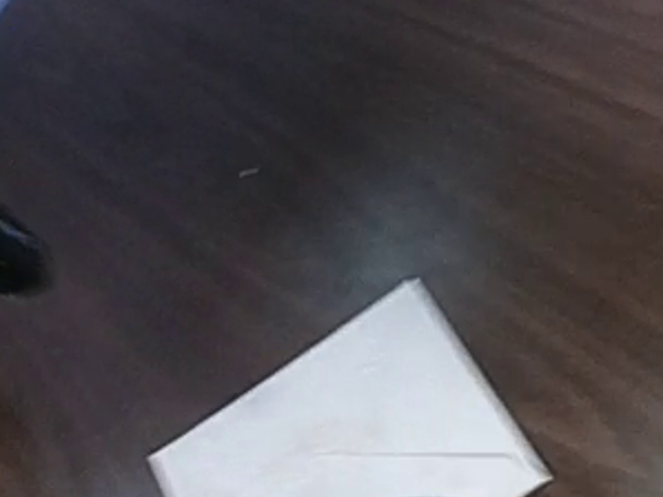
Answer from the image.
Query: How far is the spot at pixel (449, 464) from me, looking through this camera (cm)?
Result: About 30.9 cm
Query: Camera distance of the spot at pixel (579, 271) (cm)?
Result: About 31.4 cm
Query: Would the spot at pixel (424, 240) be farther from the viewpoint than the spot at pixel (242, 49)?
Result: No
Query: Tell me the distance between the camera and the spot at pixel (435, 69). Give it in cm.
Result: About 38.5 cm
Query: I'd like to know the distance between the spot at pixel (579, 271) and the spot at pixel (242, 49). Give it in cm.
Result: About 25.0 cm
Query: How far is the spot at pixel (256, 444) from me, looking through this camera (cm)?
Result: About 35.0 cm
